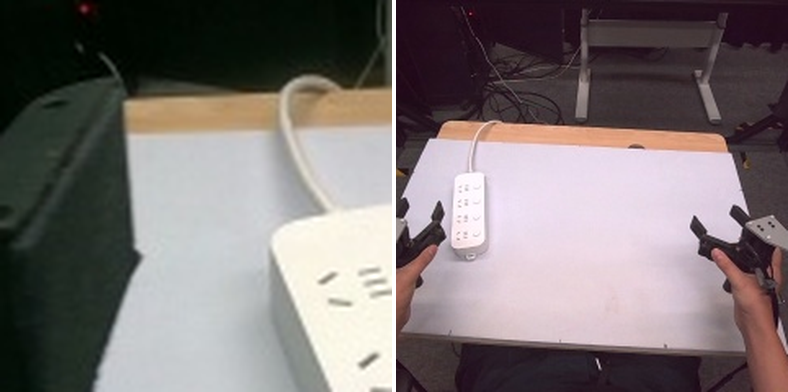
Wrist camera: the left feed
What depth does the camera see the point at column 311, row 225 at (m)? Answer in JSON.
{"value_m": 0.297}
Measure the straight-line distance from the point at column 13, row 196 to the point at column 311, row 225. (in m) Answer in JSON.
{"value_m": 0.221}
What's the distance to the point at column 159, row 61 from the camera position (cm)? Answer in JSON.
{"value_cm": 226.7}
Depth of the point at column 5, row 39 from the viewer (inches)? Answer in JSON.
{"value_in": 58.3}
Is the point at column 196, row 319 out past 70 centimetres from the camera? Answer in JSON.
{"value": false}
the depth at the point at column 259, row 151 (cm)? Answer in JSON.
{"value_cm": 42.5}
